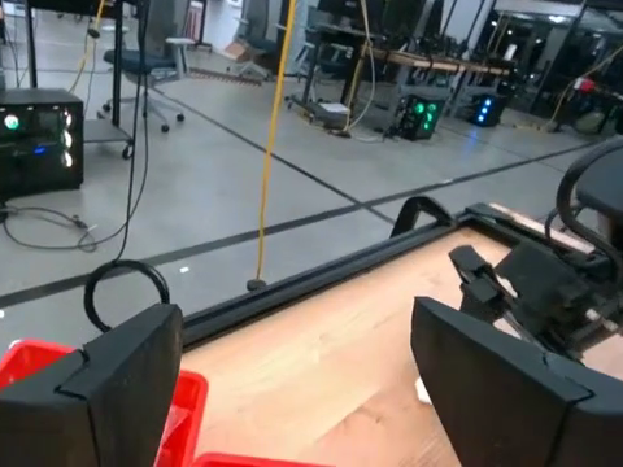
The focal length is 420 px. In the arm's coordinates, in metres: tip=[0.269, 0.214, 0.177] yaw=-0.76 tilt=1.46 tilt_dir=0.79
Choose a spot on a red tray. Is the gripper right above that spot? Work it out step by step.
Red tray: at (33, 354)
Going straight down, the gripper lands: below the image
Gap right in the image ≈ -0.117 m
Gap up in the image ≈ 0.094 m
Image right, in the arm's axes = (cos(yaw), sin(yaw)) = (cos(-0.76), sin(-0.76)) = (0.725, -0.689)
Image up, in the arm's axes = (-sin(yaw), cos(yaw)) = (0.689, 0.725)
Move = gap right * image right + gap up * image up = -0.117 * (0.725, -0.689) + 0.094 * (0.689, 0.725) = (-0.020, 0.149) m
New position = tip + move = (0.269, 0.214) + (-0.020, 0.149) = (0.249, 0.363) m
Length of the move = sqrt((-0.020)^2 + 0.149^2) = 0.150 m
Lined up (within 0.02 m)? 0.150 >= 0.02, so no
